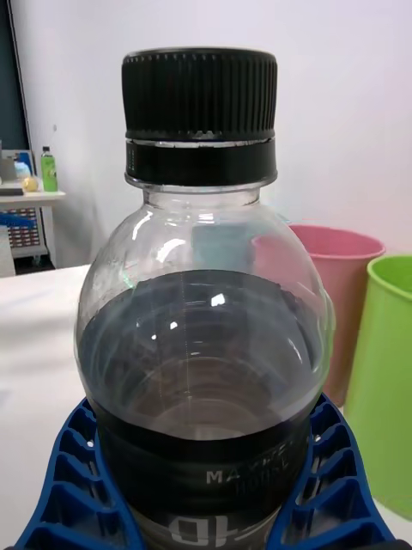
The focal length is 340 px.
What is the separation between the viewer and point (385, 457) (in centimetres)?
32.9

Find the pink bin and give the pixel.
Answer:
(330, 284)

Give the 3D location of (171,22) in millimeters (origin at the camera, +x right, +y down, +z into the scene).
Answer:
(-76, -622, 813)

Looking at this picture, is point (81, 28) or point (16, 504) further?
point (81, 28)

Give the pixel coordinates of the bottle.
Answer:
(202,344)

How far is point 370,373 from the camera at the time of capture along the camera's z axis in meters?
0.332

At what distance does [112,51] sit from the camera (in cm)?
114.3

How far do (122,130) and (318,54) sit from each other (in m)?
0.863

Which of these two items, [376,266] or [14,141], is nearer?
[376,266]

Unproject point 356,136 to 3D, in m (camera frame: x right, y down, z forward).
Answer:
(0.219, -0.201, 0.475)

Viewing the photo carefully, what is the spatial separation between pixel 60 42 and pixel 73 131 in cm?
41.8

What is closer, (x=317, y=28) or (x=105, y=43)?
(x=317, y=28)

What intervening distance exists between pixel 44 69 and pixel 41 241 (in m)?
1.611

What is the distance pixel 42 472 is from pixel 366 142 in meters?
0.576

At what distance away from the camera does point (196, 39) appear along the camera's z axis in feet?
2.421

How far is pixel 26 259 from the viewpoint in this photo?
3189 millimetres

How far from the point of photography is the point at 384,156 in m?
0.449

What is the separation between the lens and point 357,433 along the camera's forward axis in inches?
14.13

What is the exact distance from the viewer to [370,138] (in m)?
0.459
